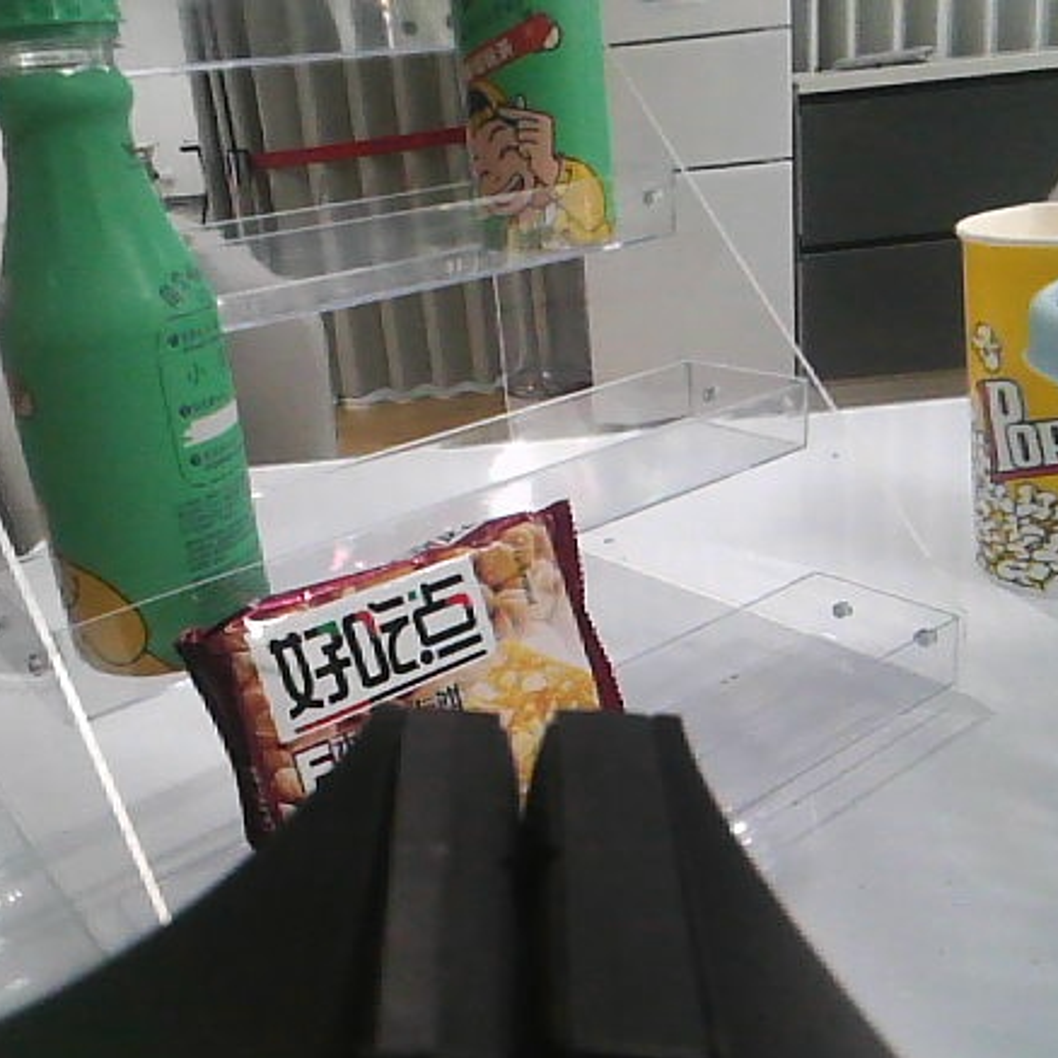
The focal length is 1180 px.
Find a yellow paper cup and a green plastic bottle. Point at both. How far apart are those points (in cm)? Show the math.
Yellow paper cup: pixel (1035, 428), depth ≈ 56.4 cm
Green plastic bottle: pixel (109, 344), depth ≈ 34.3 cm
Difference in the image plane ≈ 36.0 cm
Depth difference = 56.4 - 34.3 = 22.1 cm
Straight-line distance = √(difference in the image plane² + depth difference²) = √(36.0² + 22.1²) = 42.2 cm
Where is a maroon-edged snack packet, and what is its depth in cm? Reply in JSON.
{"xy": [474, 626], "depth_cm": 38.6}
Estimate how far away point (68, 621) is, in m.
0.384
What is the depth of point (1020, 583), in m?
0.601
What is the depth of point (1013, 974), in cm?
36.0
